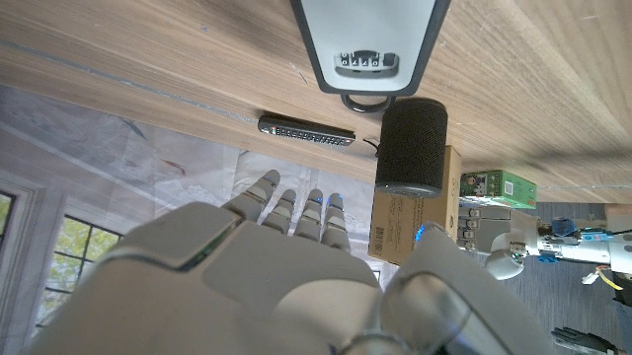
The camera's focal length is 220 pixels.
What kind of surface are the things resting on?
They are resting on a light brown surface with a wood grain.
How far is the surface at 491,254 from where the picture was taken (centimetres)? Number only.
40.6
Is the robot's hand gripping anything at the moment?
No, the hand looks open and doesn't appear to be holding anything.
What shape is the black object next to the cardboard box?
A cylinder with rounded edges
